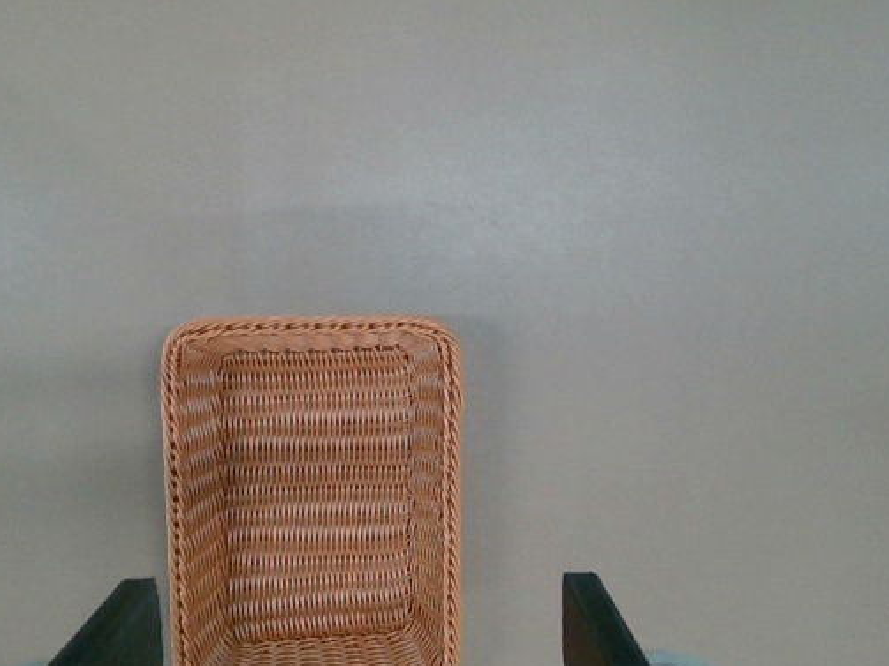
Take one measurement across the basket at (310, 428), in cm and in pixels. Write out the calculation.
Physical size: about 24.2 cm
Opposite edges: (168, 514), (458, 514)
Size in pixels = 458 - 168 = 290 px
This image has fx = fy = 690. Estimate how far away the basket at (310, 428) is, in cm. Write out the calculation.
Distance from the camera = focal length * physical size / size in pixels = 690 * 24.2 / 290 = 57.6 cm
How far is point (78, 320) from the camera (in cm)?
60.4
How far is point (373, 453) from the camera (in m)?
0.627
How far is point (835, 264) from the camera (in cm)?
63.0
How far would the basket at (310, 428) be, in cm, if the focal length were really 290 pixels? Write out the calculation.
Distance from the camera = focal length * physical size / size in pixels = 290 * 24.2 / 290 = 24.2 cm
